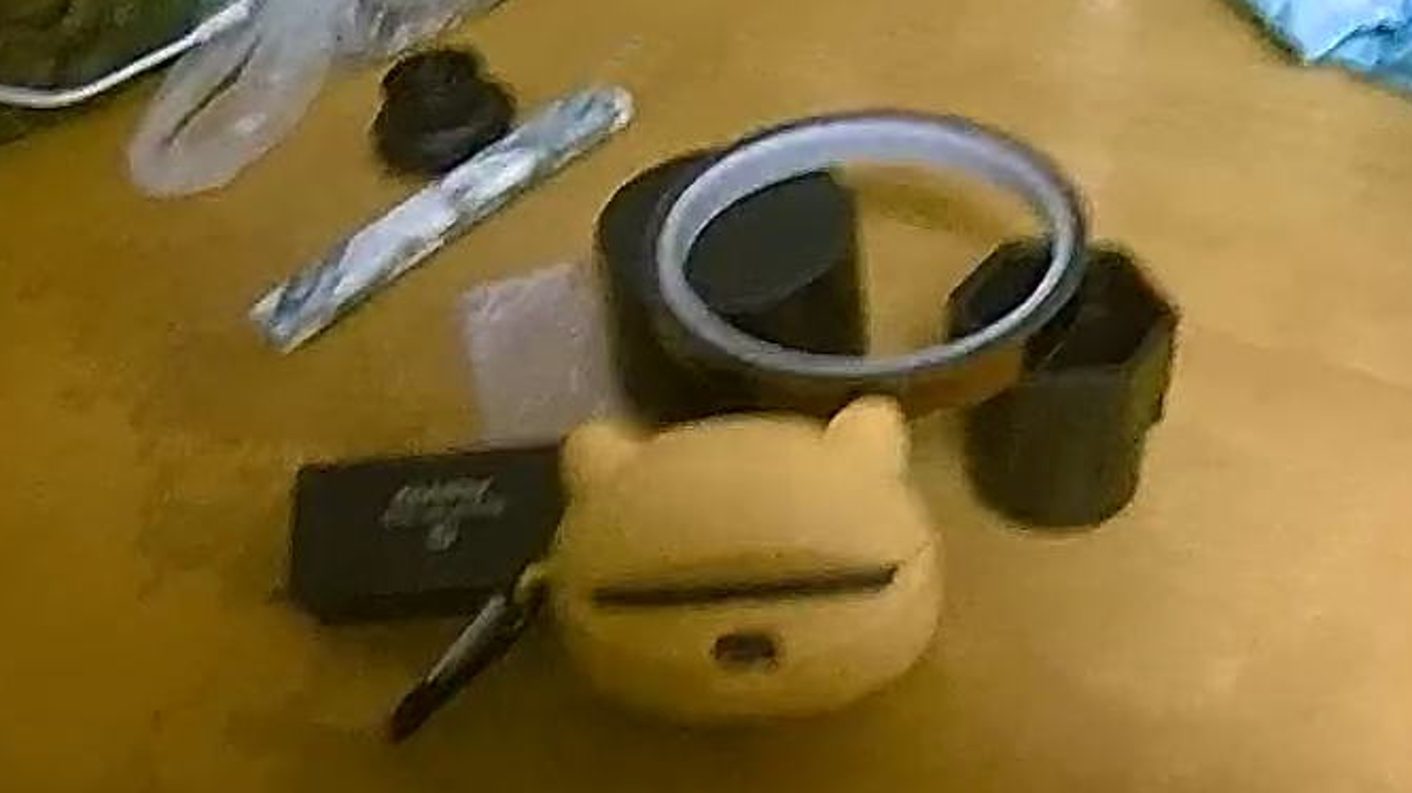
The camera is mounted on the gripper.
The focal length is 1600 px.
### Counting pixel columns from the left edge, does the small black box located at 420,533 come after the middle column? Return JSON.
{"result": "no"}

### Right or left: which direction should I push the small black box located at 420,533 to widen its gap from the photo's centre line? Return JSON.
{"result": "left"}

